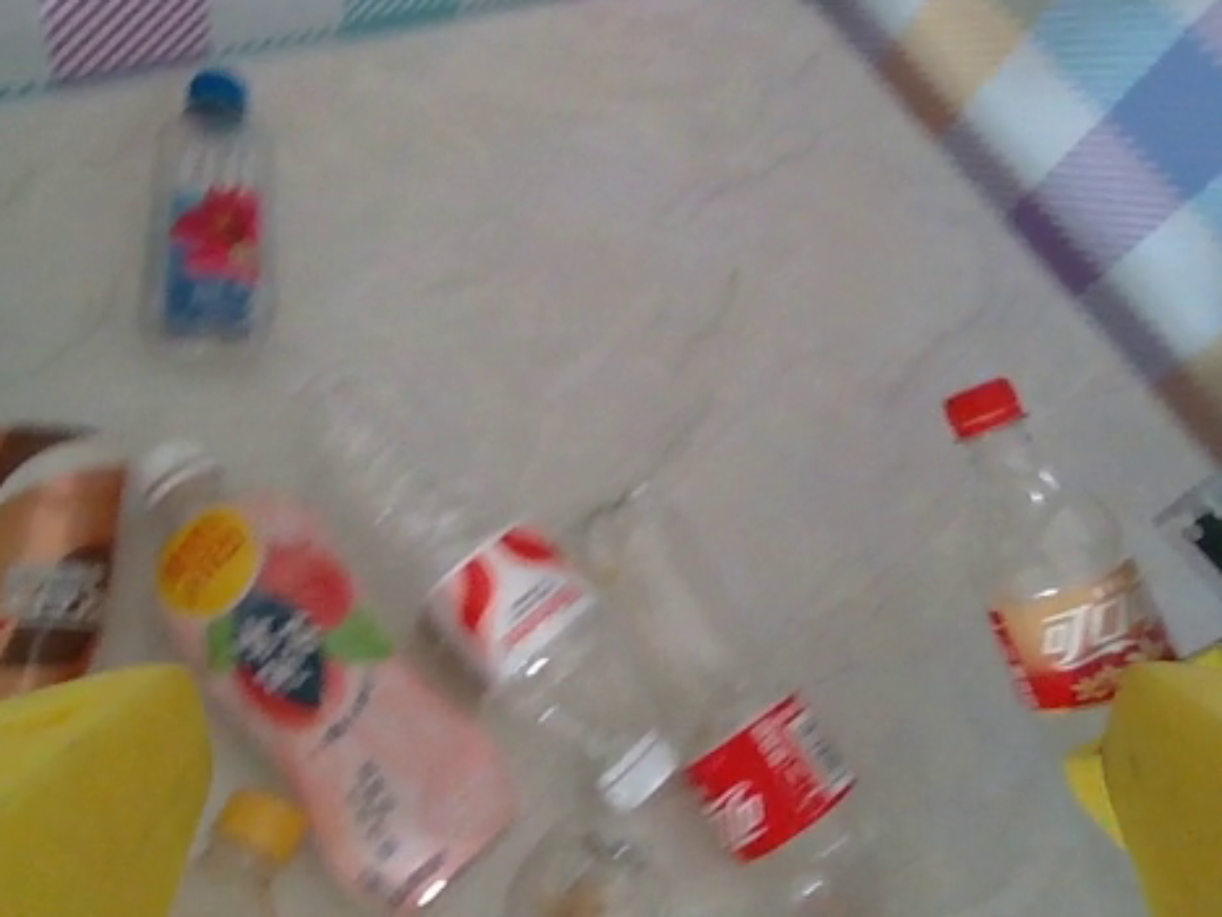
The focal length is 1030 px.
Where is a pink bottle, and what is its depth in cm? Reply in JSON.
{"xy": [398, 782], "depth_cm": 36.8}
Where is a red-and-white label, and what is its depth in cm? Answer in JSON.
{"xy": [776, 777], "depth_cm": 42.0}
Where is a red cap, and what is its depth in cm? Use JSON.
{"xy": [985, 406], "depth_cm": 40.1}
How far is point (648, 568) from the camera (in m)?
0.516
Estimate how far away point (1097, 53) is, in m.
0.748
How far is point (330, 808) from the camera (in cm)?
36.9
